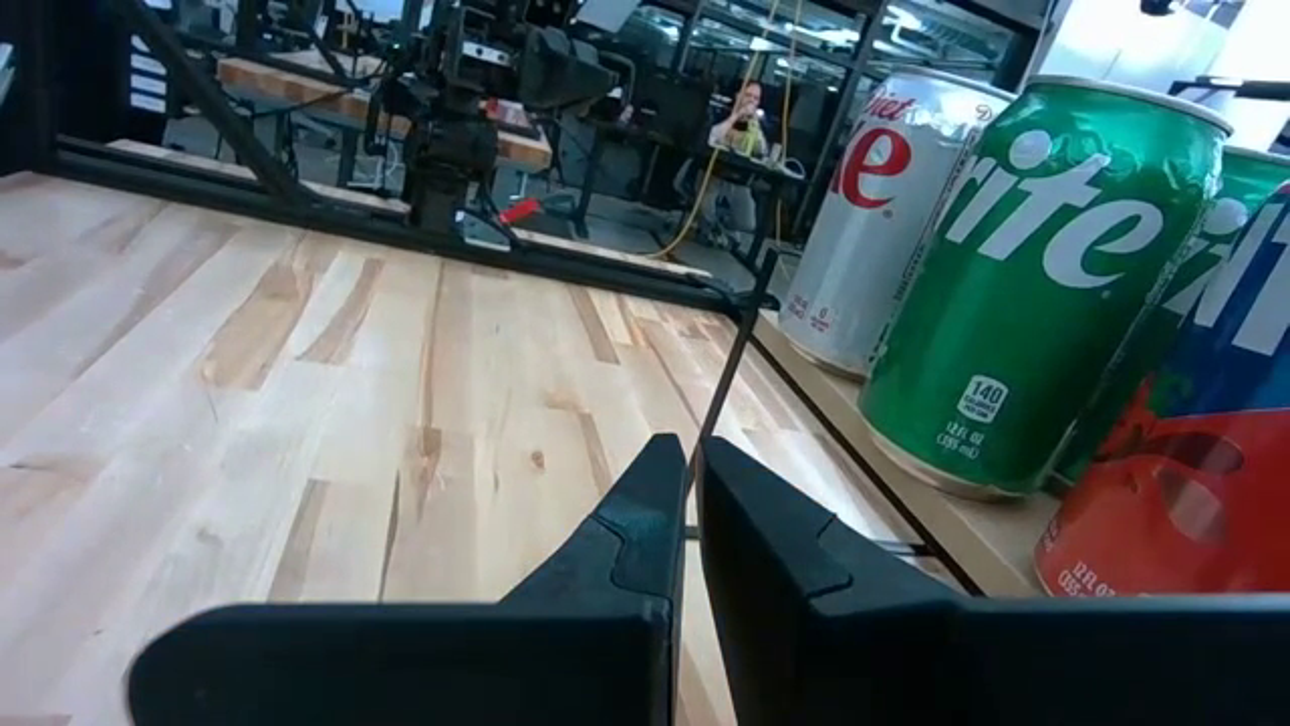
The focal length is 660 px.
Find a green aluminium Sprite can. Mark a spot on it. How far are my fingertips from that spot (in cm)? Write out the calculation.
Where the fingertips would meet: at (704, 470), depth: about 10.9 cm
Green aluminium Sprite can: at (1085, 188), depth: about 17.6 cm
Ahead = object depth - fingertip depth = 17.6 - 10.9 = 6.7 cm
Right of the fingertips: about 11.0 cm
Down from the fingertips: about -6.4 cm
Total distance = sqrt(ahead^2 + right^2 + down^2) = sqrt(6.7^2 + 11.0^2 + (-6.4)^2) = 14.4 cm
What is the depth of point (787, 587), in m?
0.062
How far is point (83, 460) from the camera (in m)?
0.289
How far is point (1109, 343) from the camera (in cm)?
19.2
